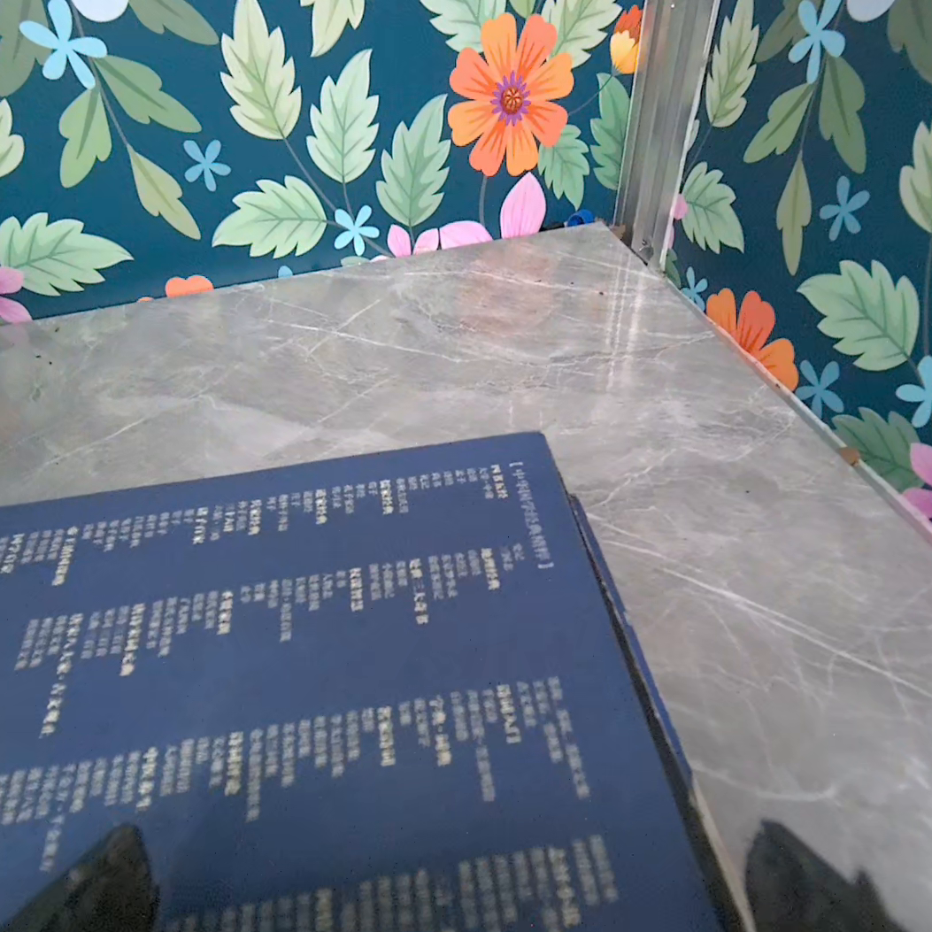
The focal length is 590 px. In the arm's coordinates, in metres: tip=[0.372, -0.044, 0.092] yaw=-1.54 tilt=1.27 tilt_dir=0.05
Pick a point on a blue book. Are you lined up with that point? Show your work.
Blue book: pixel (318, 669)
Going straight down, the gripper lands at: (437, 880)
Error right in the picture ≈ -0.026 m
Error up in the picture ≈ 0.038 m
Picture right, in the arm's axes = (cos(yaw), sin(yaw)) = (cos(-1.54), sin(-1.54)) = (0.031, -1.000)
Picture up, in the arm's axes = (-sin(yaw), cos(yaw)) = (1.000, 0.031)
Move = error right × picture right + error up × picture up = -0.026 × (0.031, -1.000) + 0.038 × (1.000, 0.031) = (0.037, 0.027) m
New position = tip + move = (0.372, -0.044) + (0.037, 0.027) = (0.409, -0.017) m
Distance to move = √(0.037² + 0.027²) = 0.046 m
Lined up (within 0.02 m)? 0.046 ≥ 0.02, so no
